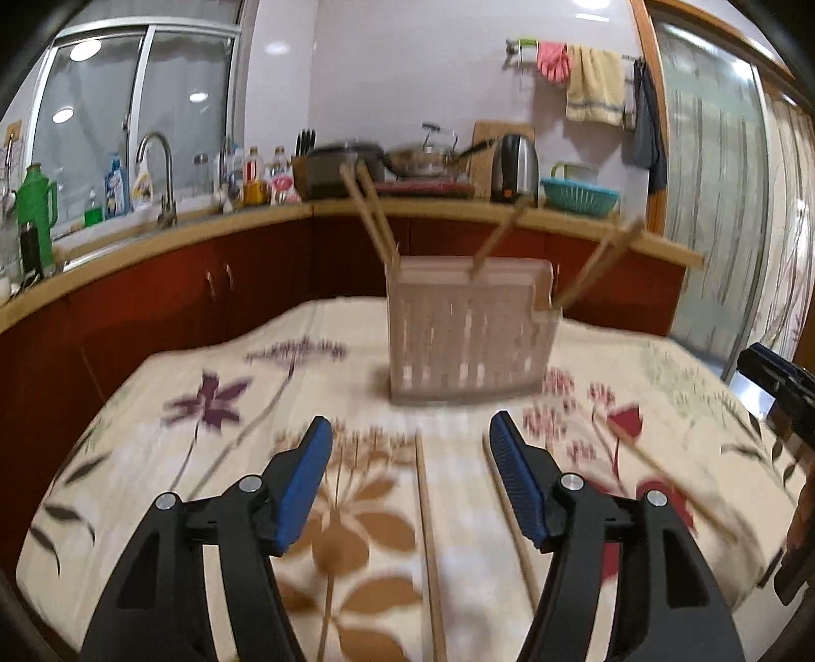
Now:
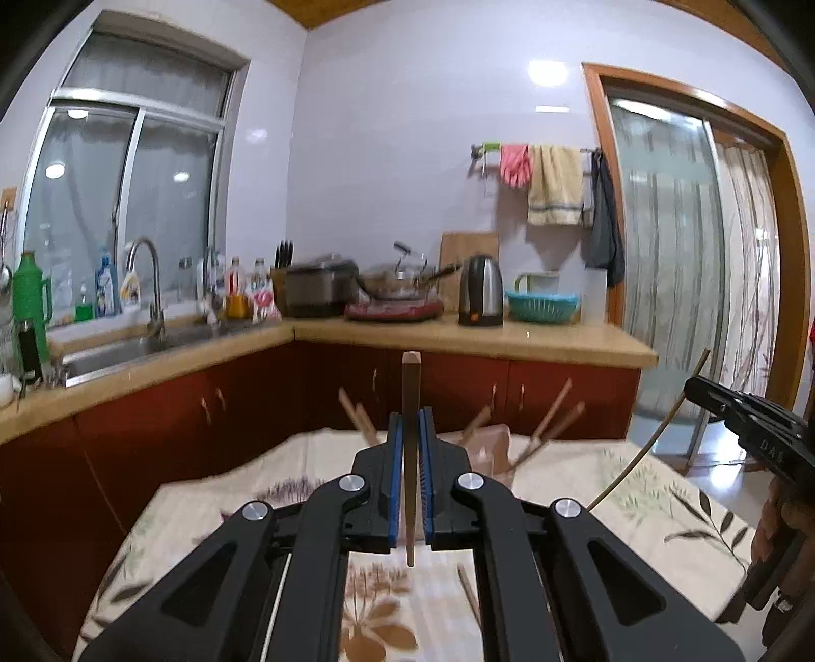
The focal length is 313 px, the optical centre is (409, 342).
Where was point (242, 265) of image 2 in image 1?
[260, 154]
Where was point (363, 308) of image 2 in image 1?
[388, 184]
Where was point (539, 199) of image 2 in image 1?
[578, 96]
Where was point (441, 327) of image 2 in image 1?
[471, 203]
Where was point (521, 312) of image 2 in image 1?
[558, 200]
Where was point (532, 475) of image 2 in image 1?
[569, 349]
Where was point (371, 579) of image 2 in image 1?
[365, 446]
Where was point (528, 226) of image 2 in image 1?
[567, 122]
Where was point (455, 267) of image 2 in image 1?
[488, 142]
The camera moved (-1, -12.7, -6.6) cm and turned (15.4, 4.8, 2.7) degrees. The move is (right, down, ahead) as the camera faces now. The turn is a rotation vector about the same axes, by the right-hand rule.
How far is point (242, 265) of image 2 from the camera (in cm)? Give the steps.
In image 1: (260, 154)
Lens distortion: too large to triangulate
Depth: about 123.2 cm
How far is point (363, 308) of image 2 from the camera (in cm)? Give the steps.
In image 1: (388, 184)
Lens distortion: too large to triangulate
Depth: about 107.5 cm
